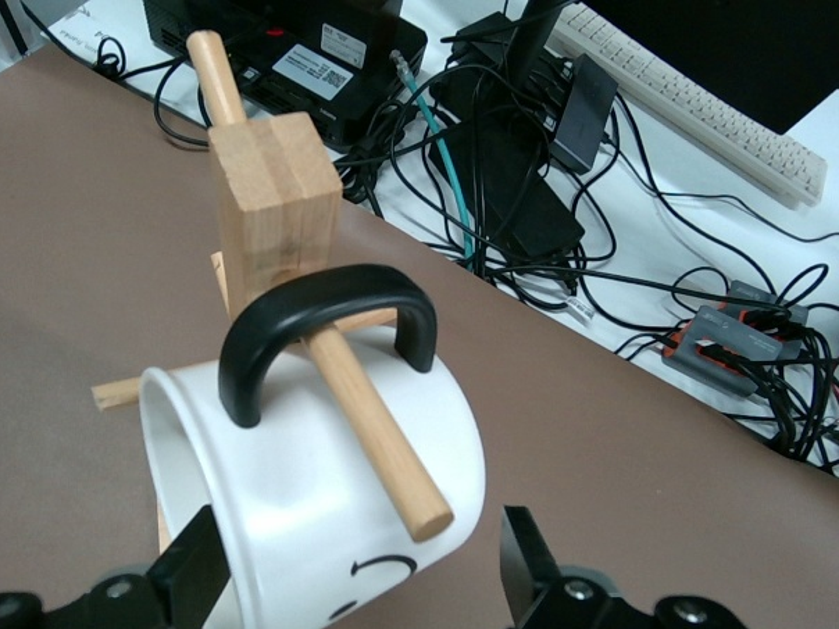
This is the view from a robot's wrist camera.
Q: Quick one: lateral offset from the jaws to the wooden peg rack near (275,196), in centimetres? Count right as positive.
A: -1.7
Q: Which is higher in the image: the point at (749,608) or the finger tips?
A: the finger tips
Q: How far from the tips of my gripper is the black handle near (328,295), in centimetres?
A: 8.2
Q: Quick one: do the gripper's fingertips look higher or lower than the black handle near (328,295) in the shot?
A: lower
